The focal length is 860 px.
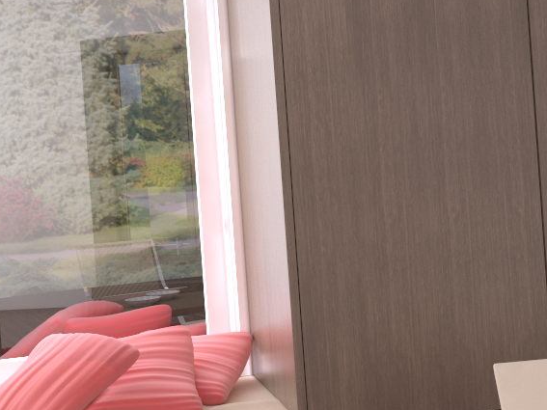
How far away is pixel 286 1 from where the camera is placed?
2.09 meters

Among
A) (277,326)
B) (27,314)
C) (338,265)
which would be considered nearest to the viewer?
(338,265)

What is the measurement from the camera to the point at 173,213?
9.03 ft

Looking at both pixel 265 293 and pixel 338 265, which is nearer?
pixel 338 265

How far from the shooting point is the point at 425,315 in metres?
2.16

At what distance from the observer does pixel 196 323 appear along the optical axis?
277cm

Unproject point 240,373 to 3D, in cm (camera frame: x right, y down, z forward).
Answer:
(-9, 48, 249)

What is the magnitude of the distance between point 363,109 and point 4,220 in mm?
1187

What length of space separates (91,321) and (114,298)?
0.10 metres

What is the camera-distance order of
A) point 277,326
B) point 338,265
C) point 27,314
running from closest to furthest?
point 338,265 → point 277,326 → point 27,314

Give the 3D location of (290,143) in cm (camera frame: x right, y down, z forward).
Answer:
(4, -15, 209)

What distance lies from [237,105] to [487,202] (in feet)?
2.73

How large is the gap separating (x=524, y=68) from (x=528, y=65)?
16mm

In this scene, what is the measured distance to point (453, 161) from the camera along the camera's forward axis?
2.18 meters

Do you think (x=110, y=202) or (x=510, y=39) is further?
(x=110, y=202)

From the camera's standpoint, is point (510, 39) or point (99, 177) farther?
point (99, 177)

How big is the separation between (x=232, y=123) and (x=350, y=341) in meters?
0.87

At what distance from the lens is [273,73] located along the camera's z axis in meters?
2.09

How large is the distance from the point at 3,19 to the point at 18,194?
1.73 feet

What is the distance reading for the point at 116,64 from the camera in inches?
107

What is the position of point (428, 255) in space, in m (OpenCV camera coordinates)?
(0.40, 0.13, 2.17)

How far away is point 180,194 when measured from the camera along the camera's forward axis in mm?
2755

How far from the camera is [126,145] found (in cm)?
272
